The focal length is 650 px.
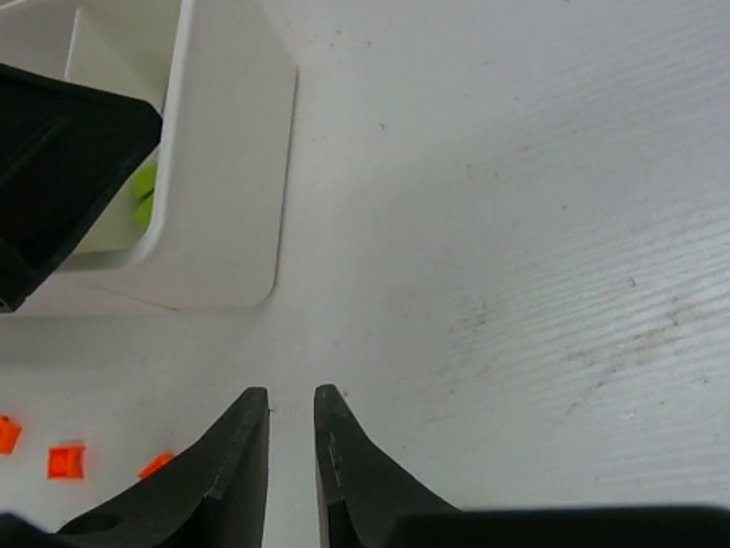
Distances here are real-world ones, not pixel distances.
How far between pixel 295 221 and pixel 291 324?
0.047 metres

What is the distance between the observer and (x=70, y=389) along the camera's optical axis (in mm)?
316

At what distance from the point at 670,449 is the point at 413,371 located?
0.297 ft

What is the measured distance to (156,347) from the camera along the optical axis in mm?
302

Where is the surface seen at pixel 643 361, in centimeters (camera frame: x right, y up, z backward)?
(9.2, -2.9, -22.0)

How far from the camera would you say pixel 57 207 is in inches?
6.76

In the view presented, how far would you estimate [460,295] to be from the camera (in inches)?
9.87

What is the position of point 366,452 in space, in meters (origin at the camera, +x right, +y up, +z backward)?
(0.000, -0.028, -0.100)

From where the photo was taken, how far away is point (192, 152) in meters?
0.214

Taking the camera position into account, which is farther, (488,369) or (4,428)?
(4,428)

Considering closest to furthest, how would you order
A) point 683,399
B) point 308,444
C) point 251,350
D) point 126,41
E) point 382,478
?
point 382,478, point 683,399, point 308,444, point 251,350, point 126,41

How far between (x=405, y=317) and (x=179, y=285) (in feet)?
0.291

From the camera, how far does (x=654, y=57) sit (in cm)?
24.8

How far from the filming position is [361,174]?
283 millimetres

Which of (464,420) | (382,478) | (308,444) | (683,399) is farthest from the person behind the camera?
(308,444)

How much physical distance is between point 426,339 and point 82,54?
0.197m

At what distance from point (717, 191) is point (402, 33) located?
14.7cm

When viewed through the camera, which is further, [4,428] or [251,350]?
[4,428]

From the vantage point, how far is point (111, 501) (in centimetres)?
8.0

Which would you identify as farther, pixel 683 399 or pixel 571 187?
pixel 571 187

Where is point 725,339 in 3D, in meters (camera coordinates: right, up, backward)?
(0.115, -0.021, -0.212)

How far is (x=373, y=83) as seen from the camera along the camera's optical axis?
0.294 m

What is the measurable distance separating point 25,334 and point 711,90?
340mm
